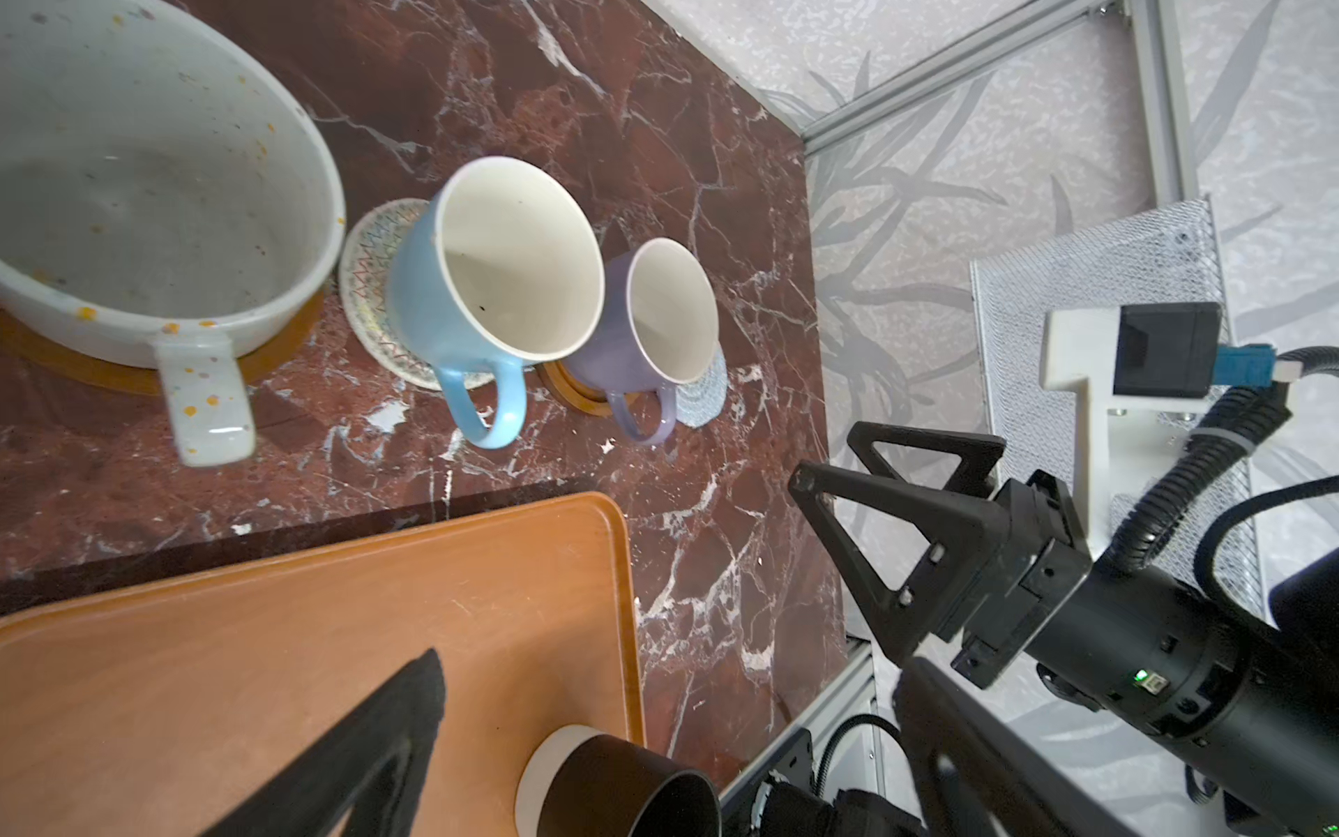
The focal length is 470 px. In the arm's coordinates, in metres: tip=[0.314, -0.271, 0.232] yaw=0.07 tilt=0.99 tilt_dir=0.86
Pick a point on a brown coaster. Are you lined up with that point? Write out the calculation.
Brown coaster: at (127, 379)
Spot straight below the gripper: (349, 578)
Error right in the image: about -0.086 m
Error up in the image: about 0.080 m
Image right, in the arm's axes = (cos(yaw), sin(yaw)) = (cos(0.07), sin(0.07)) = (0.998, 0.070)
Image up, in the arm's axes = (-sin(yaw), cos(yaw)) = (-0.070, 0.998)
Move = error right * image right + error up * image up = -0.086 * (0.998, 0.070) + 0.080 * (-0.070, 0.998) = (-0.091, 0.074) m
Goal = tip + move = (0.314, -0.271) + (-0.091, 0.074) = (0.223, -0.197) m
Length of the move = sqrt((-0.091)^2 + 0.074^2) = 0.117 m
Lined up (within 0.02 m)? 0.117 >= 0.02, so no
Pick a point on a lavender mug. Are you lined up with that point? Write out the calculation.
Lavender mug: at (616, 364)
Spot straight below the gripper: (349, 578)
Error right in the image: about 0.118 m
Error up in the image: about 0.116 m
Image right, in the arm's axes = (cos(yaw), sin(yaw)) = (cos(0.07), sin(0.07)) = (0.998, 0.070)
Image up, in the arm's axes = (-sin(yaw), cos(yaw)) = (-0.070, 0.998)
Move = error right * image right + error up * image up = 0.118 * (0.998, 0.070) + 0.116 * (-0.070, 0.998) = (0.110, 0.124) m
Goal = tip + move = (0.314, -0.271) + (0.110, 0.124) = (0.424, -0.147) m
Length of the move = sqrt(0.110^2 + 0.124^2) = 0.166 m
Lined up (within 0.02 m)? 0.166 >= 0.02, so no
